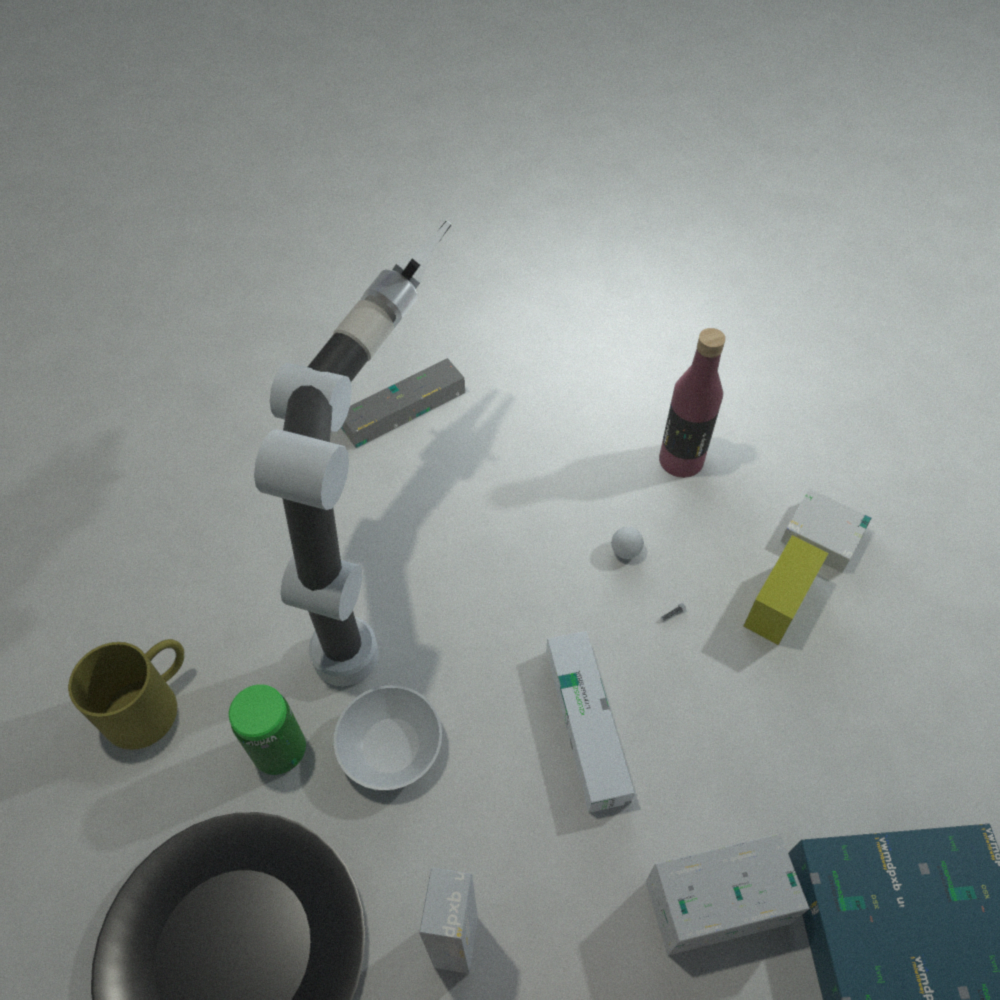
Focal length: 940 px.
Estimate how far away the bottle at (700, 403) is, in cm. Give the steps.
Physical size ≈ 5.7 cm
Endpoints: (672, 397), (719, 407)
Apparent size = sqrt((719 - 672)^2 + (407 - 397)^2) = 48 px
Distance = focal length * physical size / apparent size = 940 * 5.7 / 48 = 111.6 cm
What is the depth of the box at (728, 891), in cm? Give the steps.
Physical size ≈ 13.9 cm
Endpoints: (654, 911), (795, 875)
Apparent size = sqrt((795 - 654)^2 + (911 - 875)^2) = 146 px
Distance = focal length * physical size / apparent size = 940 * 13.9 / 146 = 89.5 cm
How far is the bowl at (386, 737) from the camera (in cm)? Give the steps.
Physical size ≈ 11.6 cm
Endpoints: (334, 737), (441, 737)
Apparent size = 441 - 334 = 107 px
Distance = focal length * physical size / apparent size = 940 * 11.6 / 107 = 101.9 cm
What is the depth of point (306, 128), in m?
1.677
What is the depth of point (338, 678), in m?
1.056
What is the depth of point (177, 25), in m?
1.872
